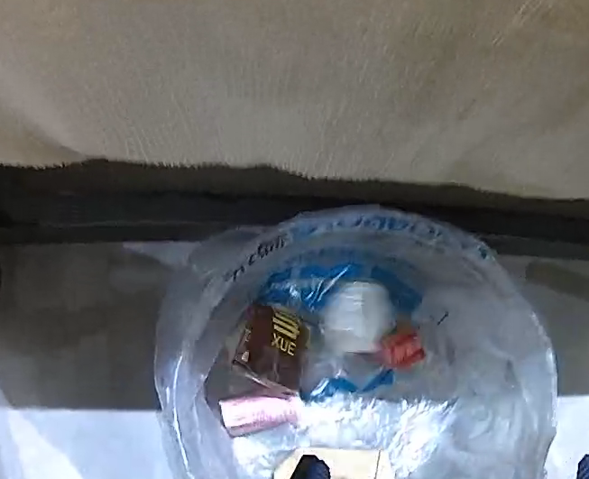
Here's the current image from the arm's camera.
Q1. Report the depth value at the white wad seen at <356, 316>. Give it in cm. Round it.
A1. 44cm

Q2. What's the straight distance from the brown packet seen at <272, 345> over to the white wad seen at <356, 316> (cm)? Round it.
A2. 7cm

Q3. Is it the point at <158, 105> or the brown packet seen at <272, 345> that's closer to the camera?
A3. the point at <158, 105>

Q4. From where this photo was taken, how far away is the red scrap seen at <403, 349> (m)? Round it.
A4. 0.45m

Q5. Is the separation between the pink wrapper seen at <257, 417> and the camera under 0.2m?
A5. nope

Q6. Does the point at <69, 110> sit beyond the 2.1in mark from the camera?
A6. yep

